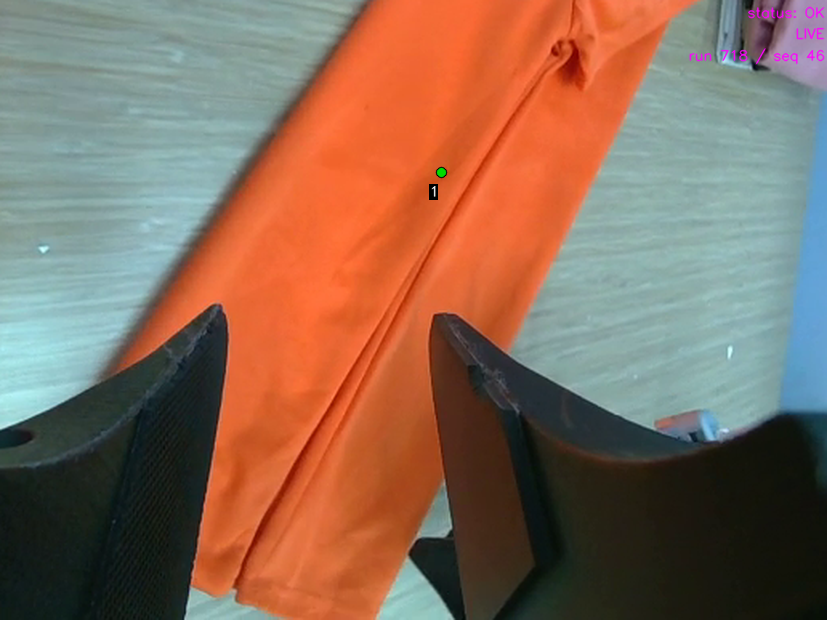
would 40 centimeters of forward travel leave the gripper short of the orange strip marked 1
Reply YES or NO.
NO
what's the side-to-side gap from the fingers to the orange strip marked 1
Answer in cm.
right: 5.9 centimeters
